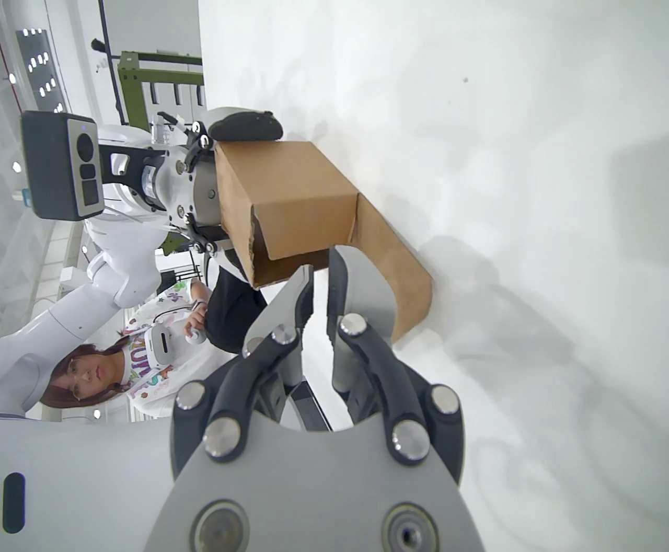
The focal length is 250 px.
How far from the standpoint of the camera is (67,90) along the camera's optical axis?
4152mm

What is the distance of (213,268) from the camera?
0.978 m

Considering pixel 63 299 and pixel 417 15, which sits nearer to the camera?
pixel 417 15

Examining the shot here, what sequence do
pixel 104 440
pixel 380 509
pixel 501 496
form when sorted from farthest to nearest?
pixel 104 440
pixel 501 496
pixel 380 509

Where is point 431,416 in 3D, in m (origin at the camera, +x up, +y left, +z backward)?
(-0.041, -0.028, -0.064)

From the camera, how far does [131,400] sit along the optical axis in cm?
80.6

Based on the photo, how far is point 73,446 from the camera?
31.9cm

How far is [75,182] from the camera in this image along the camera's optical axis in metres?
0.144

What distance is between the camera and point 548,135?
0.277ft

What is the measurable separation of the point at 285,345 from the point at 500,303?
4.01 inches

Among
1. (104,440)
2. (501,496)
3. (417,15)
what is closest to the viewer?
(417,15)

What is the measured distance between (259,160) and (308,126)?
0.071 metres

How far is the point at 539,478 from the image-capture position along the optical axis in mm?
111

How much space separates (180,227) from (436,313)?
0.744 ft

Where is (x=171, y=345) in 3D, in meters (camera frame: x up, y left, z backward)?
(-0.302, 0.566, -0.878)

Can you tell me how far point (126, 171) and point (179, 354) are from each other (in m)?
0.842

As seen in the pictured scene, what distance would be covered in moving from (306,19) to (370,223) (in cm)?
16.8

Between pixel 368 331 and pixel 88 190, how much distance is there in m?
0.200

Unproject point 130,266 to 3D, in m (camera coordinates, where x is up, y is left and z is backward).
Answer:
(-0.008, 0.356, -0.437)

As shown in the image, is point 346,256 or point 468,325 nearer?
point 346,256

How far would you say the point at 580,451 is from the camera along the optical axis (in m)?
0.094

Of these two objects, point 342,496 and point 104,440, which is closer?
point 342,496

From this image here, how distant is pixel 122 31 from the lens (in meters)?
1.030
